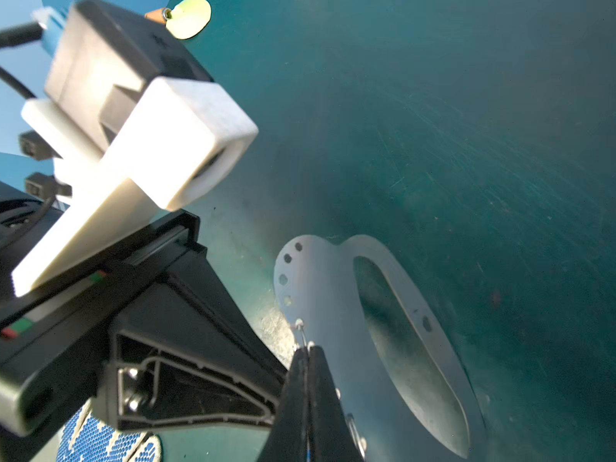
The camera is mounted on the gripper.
Give the depth of the spot at pixel <238, 357> relative to the camera. Use a full sentence. The spot at pixel <238, 357> appears at a camera distance of 4.1 inches.
Give the depth of the spot at pixel <324, 215> relative to the camera. Use a full sentence. The spot at pixel <324, 215> appears at a camera distance of 8.6 inches.
Give the depth of the spot at pixel <605, 106> relative to the camera. Use a full sentence. The spot at pixel <605, 106> appears at a camera distance of 5.7 inches.
